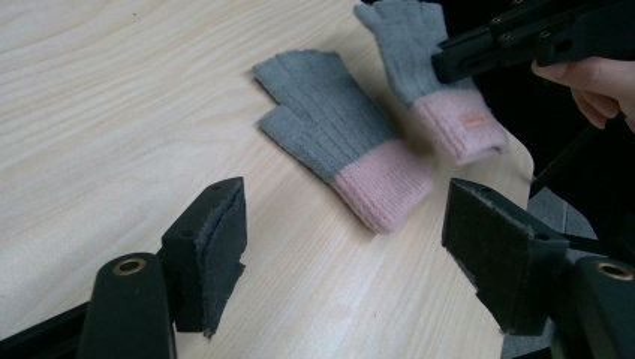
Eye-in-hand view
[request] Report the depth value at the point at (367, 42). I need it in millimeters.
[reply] 342
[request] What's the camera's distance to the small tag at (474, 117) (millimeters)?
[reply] 225
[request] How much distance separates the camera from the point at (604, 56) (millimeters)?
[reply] 193
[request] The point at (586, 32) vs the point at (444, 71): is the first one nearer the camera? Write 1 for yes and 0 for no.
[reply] 1
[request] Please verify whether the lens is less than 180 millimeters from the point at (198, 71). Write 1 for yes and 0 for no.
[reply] 0
